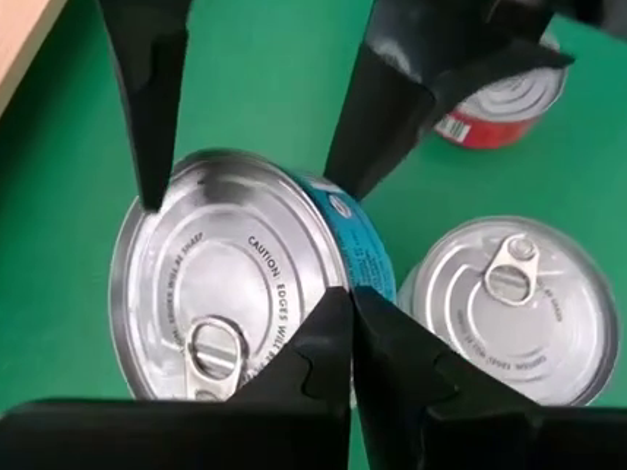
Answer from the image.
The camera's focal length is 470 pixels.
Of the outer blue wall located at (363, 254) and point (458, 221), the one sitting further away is point (458, 221).
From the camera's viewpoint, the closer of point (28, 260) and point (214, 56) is point (28, 260).
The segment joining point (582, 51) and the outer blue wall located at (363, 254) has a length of 30.1 cm.
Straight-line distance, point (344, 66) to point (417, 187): 9.8 cm.
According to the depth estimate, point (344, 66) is 31.6 cm from the camera.
